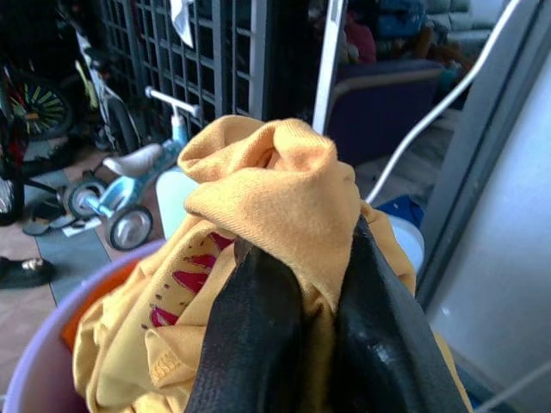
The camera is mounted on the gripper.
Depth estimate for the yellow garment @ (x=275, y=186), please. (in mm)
63mm
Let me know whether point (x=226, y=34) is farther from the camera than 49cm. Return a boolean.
True
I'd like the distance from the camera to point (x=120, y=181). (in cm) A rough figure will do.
135cm
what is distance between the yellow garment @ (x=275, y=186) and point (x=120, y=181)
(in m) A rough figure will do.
1.42m
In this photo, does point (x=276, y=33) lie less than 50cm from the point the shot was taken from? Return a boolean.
False
